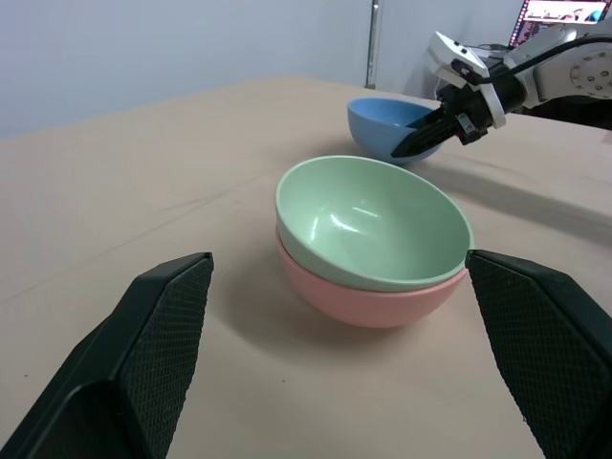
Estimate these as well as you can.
### If you measured straight from the spot at (x=36, y=412) to the spot at (x=156, y=410) with a ruler, what would you get in millimeters? Tell me briefly.
I get 18mm.

### If you measured straight from the spot at (x=579, y=267) to the spot at (x=27, y=335) with a ruler, what would you get in millimeters? Tell me briefly.
I get 433mm.

### If you measured straight from the spot at (x=122, y=333) to the spot at (x=316, y=263) with a ruler, what would you get in millimeters? Tell me briefly.
I get 156mm.

### Tell me how far into the scene the spot at (x=316, y=263) sits, measured from the camera. I need it in millimeters. Tell me briefly.
Somewhere near 214mm.

### How far away from the viewer does the spot at (x=122, y=333) sit in millimeters? Tell me briefly.
62mm or so.

### please estimate depth for the spot at (x=579, y=267)
I need it in millimeters. Tell me briefly.
Looks like 325mm.

